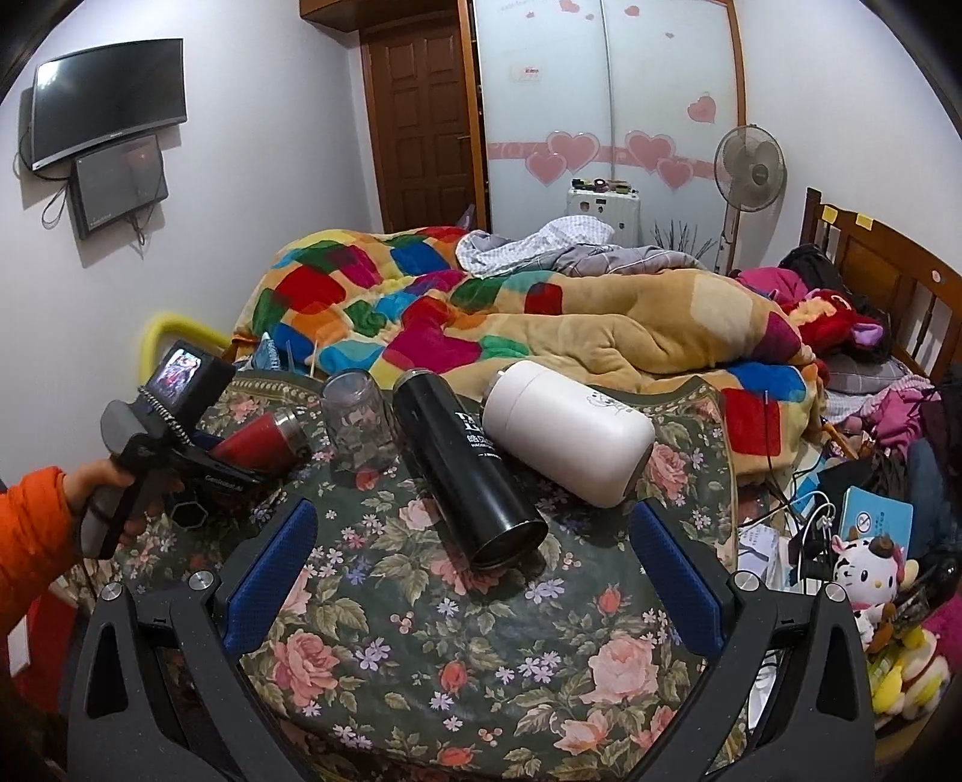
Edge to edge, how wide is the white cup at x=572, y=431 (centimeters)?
8 centimeters.

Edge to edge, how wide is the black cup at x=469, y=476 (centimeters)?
6 centimeters.

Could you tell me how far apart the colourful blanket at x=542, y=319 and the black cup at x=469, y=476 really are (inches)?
19 inches.

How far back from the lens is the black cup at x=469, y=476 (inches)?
10 inches.

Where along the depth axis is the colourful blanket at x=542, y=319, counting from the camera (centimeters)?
69 centimeters.

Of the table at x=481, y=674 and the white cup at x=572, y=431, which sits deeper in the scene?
The white cup.

